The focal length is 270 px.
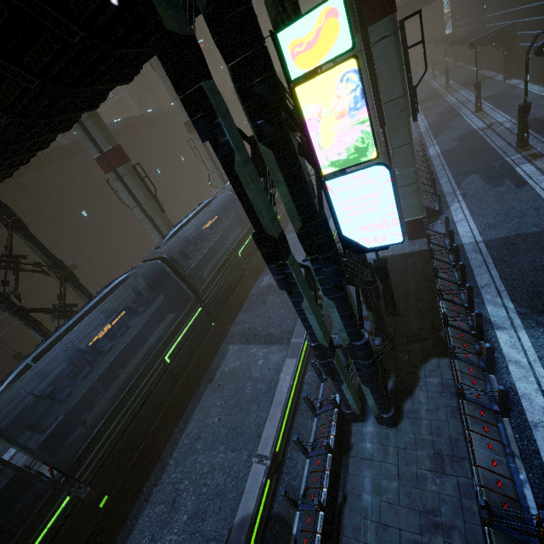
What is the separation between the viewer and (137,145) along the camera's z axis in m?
33.4

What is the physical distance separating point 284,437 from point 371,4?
15.2m

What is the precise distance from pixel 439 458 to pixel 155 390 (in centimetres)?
1036

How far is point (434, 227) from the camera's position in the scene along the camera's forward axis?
46.3 feet

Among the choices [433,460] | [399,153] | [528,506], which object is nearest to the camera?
[528,506]

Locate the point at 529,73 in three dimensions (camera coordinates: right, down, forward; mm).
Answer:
(24215, -18630, 25531)

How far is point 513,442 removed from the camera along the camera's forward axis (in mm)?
6352

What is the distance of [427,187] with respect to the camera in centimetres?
1695

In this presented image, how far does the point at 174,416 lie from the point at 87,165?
27.5 metres

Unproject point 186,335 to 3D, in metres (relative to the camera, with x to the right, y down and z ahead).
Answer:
(-4.22, 3.13, 13.43)

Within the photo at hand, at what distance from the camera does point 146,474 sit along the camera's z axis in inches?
429

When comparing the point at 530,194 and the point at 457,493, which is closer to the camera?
the point at 457,493

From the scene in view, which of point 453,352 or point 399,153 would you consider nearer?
point 453,352

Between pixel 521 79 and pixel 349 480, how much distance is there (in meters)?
39.6

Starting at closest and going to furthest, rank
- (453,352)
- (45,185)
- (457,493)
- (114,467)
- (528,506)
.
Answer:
(528,506) < (457,493) < (453,352) < (114,467) < (45,185)

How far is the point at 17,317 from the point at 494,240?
20.7m

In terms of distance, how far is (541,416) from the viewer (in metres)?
6.53

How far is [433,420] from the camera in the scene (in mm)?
7395

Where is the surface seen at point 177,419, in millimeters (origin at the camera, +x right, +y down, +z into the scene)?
(-4353, 6773, 12492)

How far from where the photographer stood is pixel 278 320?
15.1 metres

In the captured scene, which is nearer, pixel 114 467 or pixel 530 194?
pixel 114 467

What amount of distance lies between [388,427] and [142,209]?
18.7 m

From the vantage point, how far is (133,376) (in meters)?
11.7
